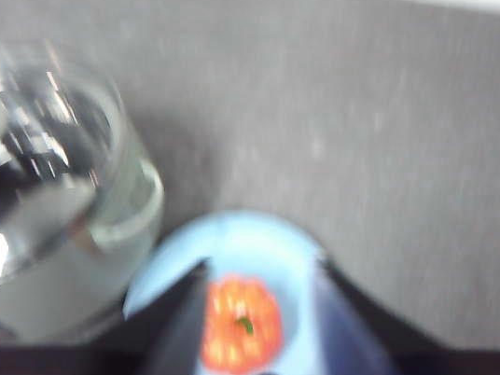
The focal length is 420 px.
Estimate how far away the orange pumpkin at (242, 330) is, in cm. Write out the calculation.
Actual size ≈ 7.6 cm
Opposite edges: (238, 374), (249, 278)
Apparent size = √((249 - 238)² + (374 - 278)²) = 97 px
Depth = focal length · actual size / apparent size = 420 · 7.6 / 97 = 32.9 cm
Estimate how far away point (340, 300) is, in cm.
9.9
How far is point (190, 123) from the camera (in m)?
0.55
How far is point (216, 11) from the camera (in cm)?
68.5
